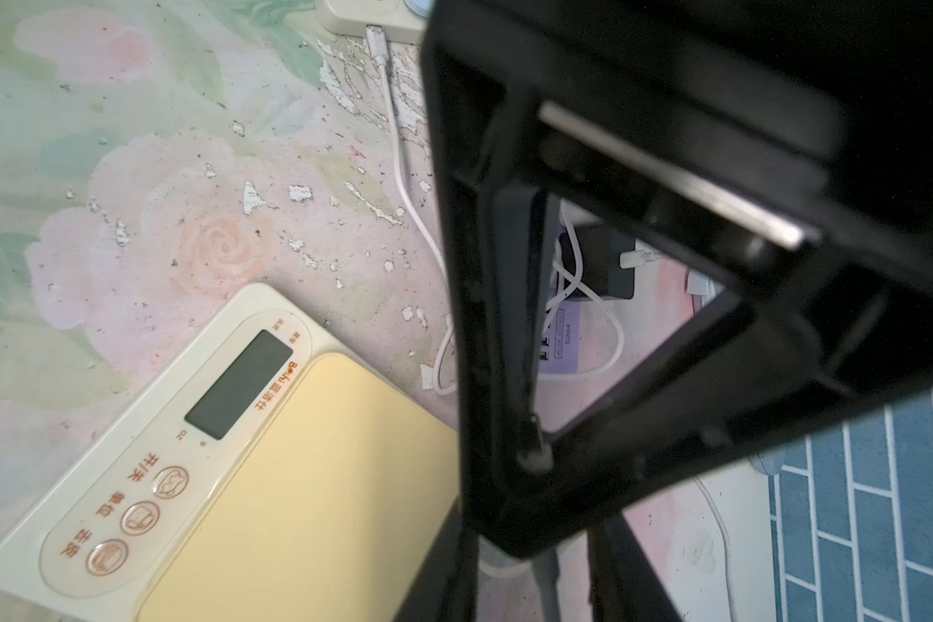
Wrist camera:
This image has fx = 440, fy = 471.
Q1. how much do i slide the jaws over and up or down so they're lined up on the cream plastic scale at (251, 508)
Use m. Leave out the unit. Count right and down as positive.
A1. (-0.128, 0.099)

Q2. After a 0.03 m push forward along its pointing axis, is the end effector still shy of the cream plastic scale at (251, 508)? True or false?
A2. true

